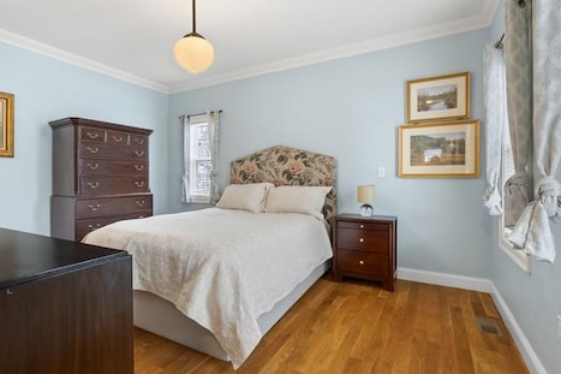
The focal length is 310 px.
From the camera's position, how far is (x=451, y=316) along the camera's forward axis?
8.38 ft

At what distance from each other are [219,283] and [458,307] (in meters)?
2.11

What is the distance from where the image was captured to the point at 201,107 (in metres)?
4.55

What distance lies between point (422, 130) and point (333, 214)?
49.8 inches

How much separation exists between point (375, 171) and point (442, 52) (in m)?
1.34

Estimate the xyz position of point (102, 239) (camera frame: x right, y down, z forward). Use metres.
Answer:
(-1.32, 0.39, 2.17)

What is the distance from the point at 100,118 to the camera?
12.5 feet

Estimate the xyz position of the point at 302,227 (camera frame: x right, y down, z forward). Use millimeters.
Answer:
(177, 359, 2807)

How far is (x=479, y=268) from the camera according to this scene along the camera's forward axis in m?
3.11

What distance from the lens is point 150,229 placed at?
7.42 ft

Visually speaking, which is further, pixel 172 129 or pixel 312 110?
pixel 172 129

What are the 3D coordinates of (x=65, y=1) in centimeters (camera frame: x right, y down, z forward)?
(-184, -158, 240)

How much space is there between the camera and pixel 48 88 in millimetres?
3225

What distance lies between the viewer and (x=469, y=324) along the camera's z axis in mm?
2444

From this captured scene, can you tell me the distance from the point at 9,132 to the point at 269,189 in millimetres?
2840

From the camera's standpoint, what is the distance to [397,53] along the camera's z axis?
3358mm

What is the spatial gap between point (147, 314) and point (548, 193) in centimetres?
235

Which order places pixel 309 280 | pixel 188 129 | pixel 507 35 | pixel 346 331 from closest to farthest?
pixel 507 35 < pixel 346 331 < pixel 309 280 < pixel 188 129

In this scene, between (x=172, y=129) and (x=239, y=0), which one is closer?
(x=239, y=0)

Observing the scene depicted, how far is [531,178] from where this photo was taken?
5.25 feet

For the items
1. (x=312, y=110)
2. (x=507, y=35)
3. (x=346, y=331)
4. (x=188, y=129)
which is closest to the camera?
(x=507, y=35)

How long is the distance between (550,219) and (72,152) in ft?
12.4

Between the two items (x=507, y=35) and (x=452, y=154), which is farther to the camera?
(x=452, y=154)
